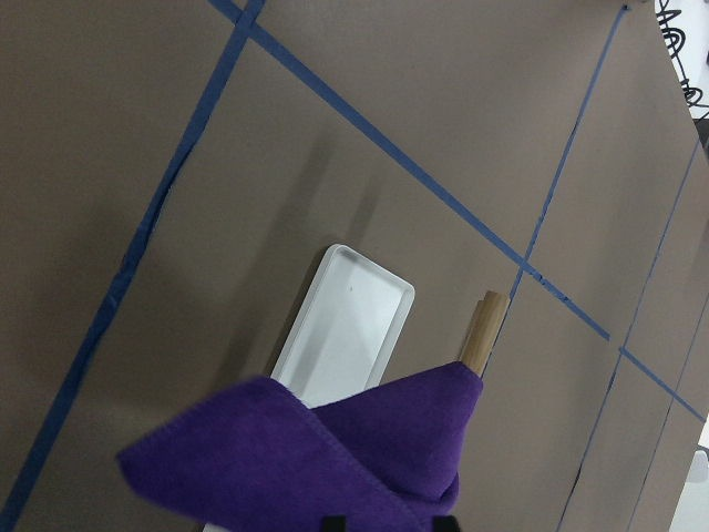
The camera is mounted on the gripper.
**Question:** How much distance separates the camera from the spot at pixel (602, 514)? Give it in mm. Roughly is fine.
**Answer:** ~962 millimetres

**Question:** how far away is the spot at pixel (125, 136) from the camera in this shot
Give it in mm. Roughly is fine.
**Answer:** ~278 millimetres

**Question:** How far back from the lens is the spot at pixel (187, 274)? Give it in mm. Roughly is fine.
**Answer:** ~318 millimetres

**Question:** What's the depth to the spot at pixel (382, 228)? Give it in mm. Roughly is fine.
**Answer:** ~424 millimetres

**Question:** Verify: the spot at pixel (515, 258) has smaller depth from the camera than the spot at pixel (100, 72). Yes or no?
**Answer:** no

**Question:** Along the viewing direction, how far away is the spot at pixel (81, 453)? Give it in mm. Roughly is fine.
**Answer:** ~295 millimetres

